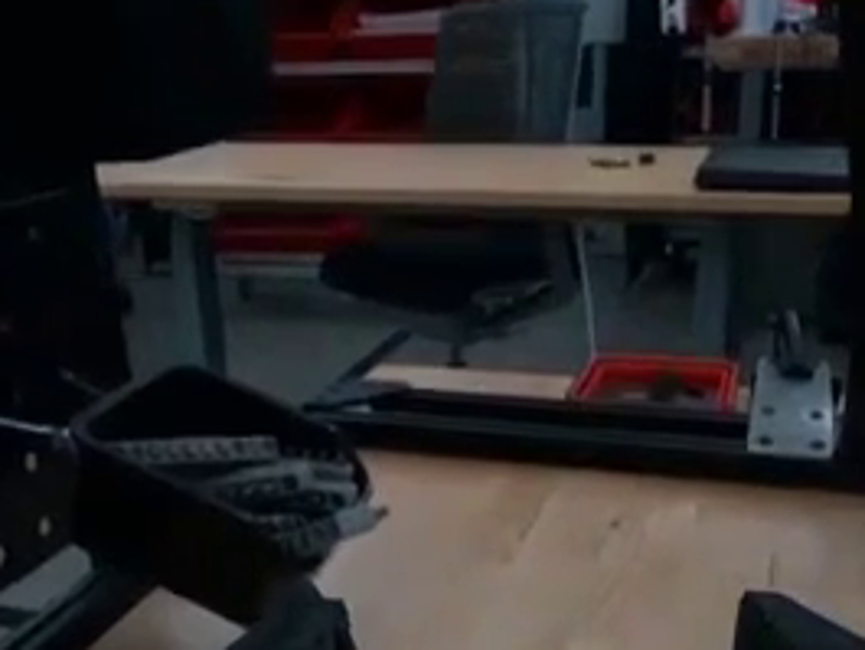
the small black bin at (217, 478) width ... 11.6 cm
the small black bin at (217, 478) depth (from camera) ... 44.6 cm
